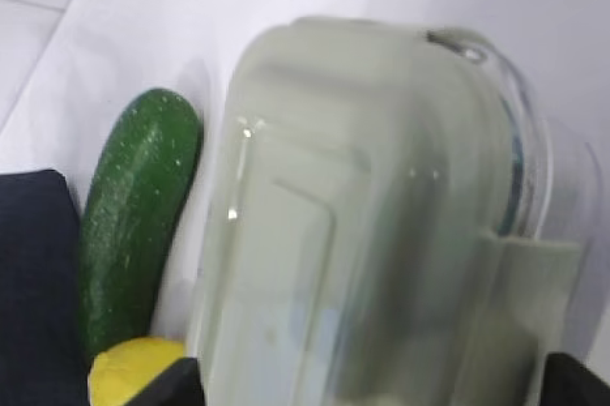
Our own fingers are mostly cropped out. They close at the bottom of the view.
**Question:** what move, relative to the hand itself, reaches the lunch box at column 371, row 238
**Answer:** Right by 0.1 cm, up by 3.0 cm, forward by 0.7 cm

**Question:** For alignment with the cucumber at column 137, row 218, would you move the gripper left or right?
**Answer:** Left

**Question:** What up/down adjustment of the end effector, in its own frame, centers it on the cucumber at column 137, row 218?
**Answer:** Down by 3.5 cm

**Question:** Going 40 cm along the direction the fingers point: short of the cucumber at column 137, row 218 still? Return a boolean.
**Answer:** False

